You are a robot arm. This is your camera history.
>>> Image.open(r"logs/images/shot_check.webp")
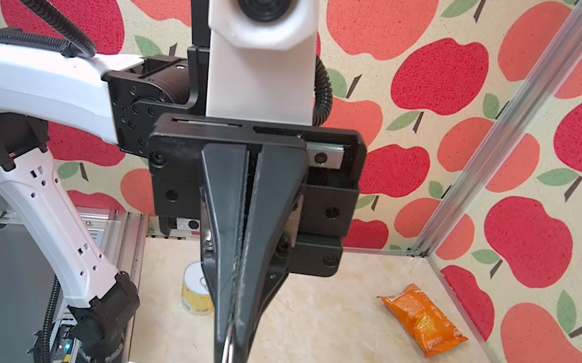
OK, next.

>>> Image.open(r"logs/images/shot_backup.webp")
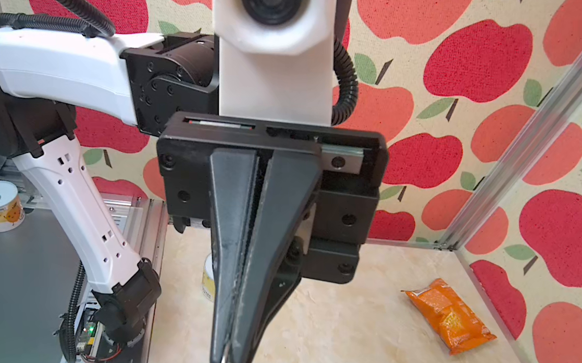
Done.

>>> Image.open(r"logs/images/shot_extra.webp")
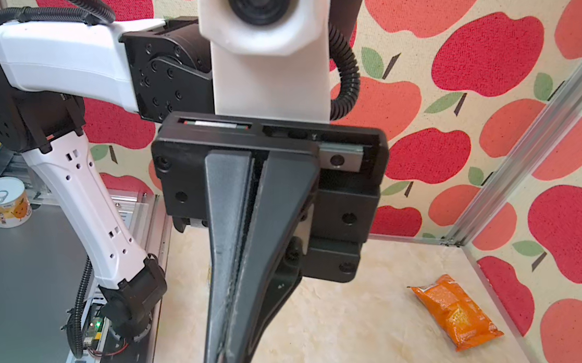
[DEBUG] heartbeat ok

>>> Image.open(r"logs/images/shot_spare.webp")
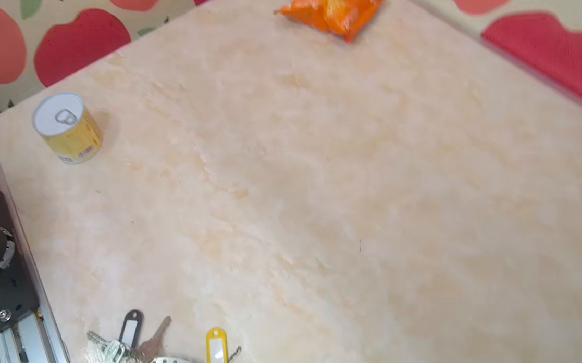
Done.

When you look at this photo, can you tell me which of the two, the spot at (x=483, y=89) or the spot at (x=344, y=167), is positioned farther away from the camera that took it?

The spot at (x=483, y=89).

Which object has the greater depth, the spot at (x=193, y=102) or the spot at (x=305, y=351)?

The spot at (x=193, y=102).

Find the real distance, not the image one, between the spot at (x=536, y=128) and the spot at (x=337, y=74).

0.265 m.

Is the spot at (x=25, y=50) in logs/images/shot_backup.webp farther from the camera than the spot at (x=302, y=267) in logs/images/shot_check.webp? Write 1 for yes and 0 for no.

1

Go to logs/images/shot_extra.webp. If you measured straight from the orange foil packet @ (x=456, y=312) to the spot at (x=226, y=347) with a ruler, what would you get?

0.706 m.

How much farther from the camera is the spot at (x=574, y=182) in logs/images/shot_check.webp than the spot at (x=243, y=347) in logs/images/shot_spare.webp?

0.364 m.

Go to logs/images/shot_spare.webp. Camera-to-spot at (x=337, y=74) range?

0.577 m.

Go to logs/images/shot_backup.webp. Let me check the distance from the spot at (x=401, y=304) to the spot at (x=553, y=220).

0.318 m.

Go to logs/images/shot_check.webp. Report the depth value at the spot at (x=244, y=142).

0.152 m.

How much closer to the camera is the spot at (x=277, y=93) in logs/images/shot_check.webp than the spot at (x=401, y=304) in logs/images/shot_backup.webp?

0.593 m.

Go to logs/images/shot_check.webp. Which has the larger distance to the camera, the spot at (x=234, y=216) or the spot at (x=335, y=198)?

The spot at (x=335, y=198).

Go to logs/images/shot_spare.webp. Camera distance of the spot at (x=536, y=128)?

0.529 m.

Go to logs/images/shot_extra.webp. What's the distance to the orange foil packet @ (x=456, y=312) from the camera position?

0.706 m.

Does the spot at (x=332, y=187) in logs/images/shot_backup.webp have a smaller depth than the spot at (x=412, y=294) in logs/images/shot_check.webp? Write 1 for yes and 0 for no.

1

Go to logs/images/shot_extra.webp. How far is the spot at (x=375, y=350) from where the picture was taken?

0.649 m.

